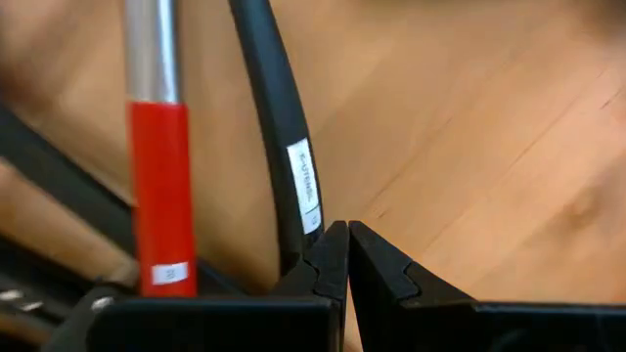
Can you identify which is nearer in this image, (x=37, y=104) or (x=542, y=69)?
(x=37, y=104)

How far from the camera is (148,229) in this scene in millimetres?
117

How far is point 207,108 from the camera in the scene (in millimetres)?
141

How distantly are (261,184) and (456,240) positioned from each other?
0.382 feet

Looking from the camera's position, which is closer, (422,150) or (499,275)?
(422,150)

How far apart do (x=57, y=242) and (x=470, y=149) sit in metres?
0.211

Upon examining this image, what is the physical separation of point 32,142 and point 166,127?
0.184 feet

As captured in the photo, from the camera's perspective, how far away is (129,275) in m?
0.160

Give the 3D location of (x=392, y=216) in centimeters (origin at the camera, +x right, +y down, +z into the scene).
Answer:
(4.2, 2.0, 17.2)

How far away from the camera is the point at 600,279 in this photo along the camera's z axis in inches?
8.28

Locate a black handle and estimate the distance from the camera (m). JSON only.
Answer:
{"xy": [285, 157], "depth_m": 0.122}

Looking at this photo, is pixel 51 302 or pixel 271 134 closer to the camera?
pixel 271 134

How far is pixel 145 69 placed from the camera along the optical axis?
0.108 m

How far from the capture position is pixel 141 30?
0.106 meters

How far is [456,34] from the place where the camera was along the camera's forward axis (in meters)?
0.143

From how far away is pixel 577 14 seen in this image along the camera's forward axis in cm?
14.7

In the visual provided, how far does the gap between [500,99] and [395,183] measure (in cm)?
6.6

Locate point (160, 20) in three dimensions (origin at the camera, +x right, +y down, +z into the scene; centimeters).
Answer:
(-5.3, -5.5, 10.8)
